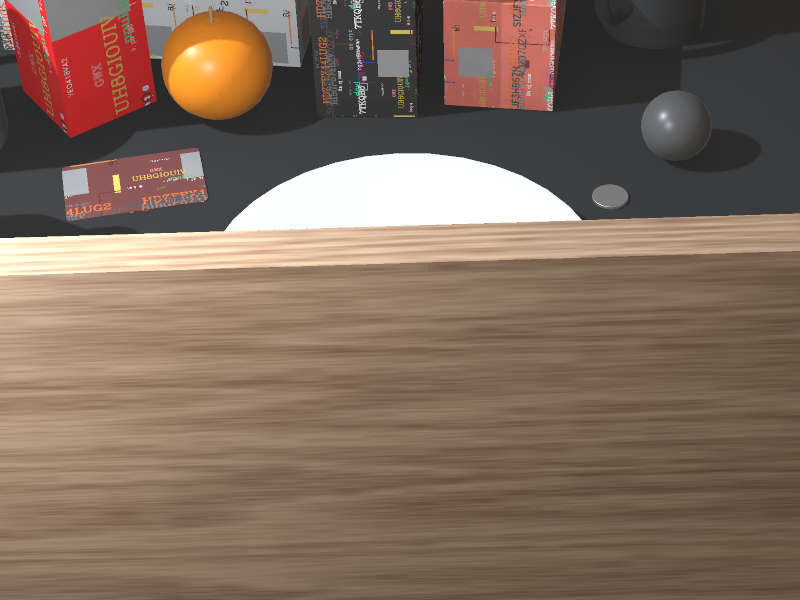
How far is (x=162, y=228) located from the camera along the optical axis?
1043 mm

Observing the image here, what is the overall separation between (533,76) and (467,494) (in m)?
0.47

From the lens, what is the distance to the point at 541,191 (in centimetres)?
103.0

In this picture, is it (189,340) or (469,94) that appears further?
(469,94)

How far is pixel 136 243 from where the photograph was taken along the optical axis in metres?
0.61

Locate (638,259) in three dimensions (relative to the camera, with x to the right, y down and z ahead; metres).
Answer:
(0.082, -0.014, 0.602)

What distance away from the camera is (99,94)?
3.625ft

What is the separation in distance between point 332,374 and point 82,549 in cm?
14.3

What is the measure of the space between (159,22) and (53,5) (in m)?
0.12

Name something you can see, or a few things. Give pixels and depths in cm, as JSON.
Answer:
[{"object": "card", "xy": [133, 184], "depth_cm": 107.3}, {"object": "coin", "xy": [610, 196], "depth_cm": 104.9}]

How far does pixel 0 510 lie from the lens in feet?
2.25

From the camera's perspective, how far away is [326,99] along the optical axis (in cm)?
111.0

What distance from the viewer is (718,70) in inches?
45.08

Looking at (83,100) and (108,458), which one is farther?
(83,100)

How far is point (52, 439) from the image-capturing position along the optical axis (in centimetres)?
66.0

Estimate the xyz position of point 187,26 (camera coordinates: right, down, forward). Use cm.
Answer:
(-13.3, -17.1, 108.9)

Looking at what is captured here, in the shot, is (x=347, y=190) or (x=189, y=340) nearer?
(x=189, y=340)

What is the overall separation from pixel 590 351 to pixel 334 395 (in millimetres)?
96
